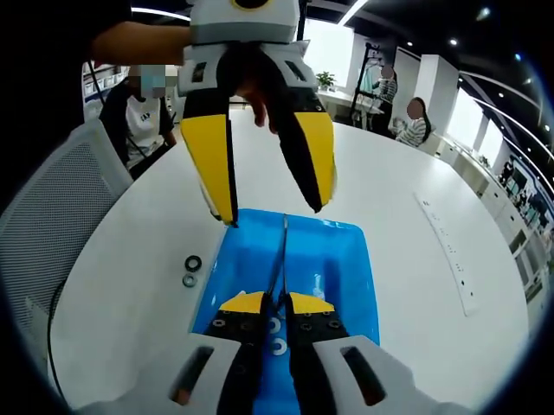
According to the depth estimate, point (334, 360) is 0.044 metres from the camera.
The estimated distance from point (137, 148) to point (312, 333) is 0.916 metres.
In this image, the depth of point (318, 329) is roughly 0.067 metres.
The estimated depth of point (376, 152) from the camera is 0.477 metres.
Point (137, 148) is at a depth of 0.612 metres.
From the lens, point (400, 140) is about 1.519 metres away.
